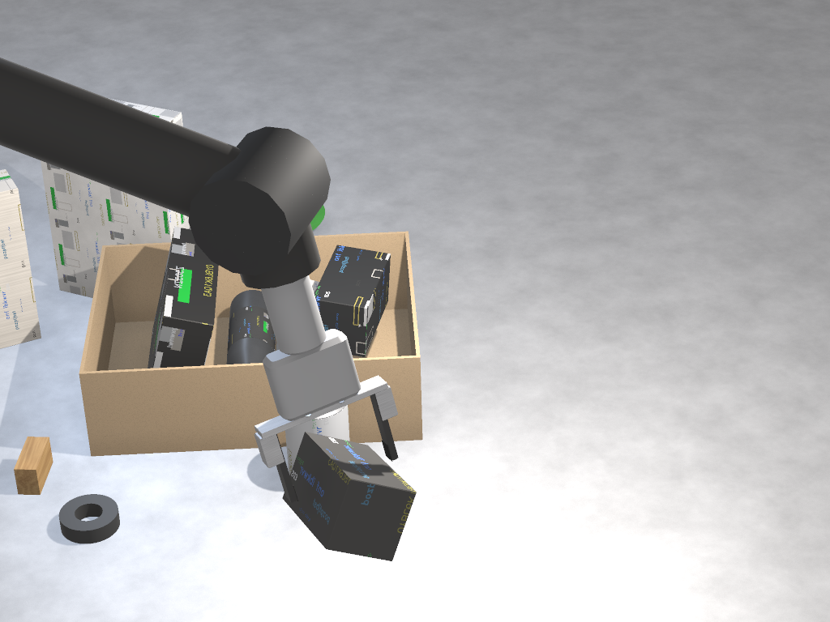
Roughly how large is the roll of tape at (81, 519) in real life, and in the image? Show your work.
Actual size ≈ 6.6 cm
Edges: (59, 523), (118, 514)
Apparent size = sqrt((118 - 59)^2 + (523 - 514)^2) = 60 px
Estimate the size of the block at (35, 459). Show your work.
Actual size ≈ 7.3 cm
Edges: (22, 494), (44, 437)
Apparent size = sqrt((44 - 22)^2 + (494 - 437)^2) = 61 px
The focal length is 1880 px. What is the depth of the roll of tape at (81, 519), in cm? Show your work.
Distance from the camera = focal length * actual size / apparent size = 1880 * 6.6 / 60 = 206.8 cm
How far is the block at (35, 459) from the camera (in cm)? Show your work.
Distance from the camera = focal length * actual size / apparent size = 1880 * 7.3 / 61 = 225.0 cm
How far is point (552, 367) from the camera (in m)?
2.396
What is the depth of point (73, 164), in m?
1.652
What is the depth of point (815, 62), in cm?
315.0
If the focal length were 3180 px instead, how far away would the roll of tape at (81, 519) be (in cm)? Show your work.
Distance from the camera = focal length * actual size / apparent size = 3180 * 6.6 / 60 = 349.8 cm
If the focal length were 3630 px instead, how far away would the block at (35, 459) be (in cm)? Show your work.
Distance from the camera = focal length * actual size / apparent size = 3630 * 7.3 / 61 = 434.4 cm
